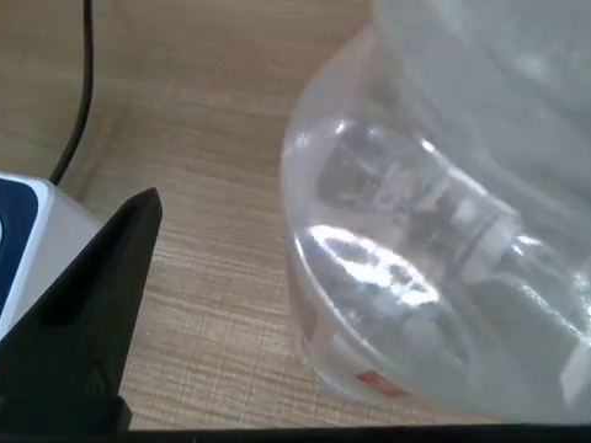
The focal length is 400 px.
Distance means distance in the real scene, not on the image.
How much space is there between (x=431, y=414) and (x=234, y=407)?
0.087 m

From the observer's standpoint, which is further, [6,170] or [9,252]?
[6,170]

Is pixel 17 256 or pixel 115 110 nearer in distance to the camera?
pixel 17 256

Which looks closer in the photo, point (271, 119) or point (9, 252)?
point (9, 252)

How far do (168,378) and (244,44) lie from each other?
0.213 meters

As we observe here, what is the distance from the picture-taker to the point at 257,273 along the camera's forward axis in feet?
0.669

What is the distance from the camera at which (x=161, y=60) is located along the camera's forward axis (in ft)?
0.860

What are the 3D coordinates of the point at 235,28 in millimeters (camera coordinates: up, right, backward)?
(135, -42, -277)

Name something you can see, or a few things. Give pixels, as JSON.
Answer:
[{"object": "bottle", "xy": [446, 246]}]

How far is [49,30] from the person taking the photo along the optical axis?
27.2 cm

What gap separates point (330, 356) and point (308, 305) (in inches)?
1.01

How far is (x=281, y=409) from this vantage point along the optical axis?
179 mm

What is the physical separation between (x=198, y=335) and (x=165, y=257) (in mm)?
45

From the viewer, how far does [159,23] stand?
0.278m

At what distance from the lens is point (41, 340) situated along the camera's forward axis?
0.071m

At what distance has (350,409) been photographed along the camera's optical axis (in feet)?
0.587

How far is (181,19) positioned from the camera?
0.281 meters

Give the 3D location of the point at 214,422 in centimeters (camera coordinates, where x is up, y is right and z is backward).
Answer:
(-9.0, -3.6, -17.7)
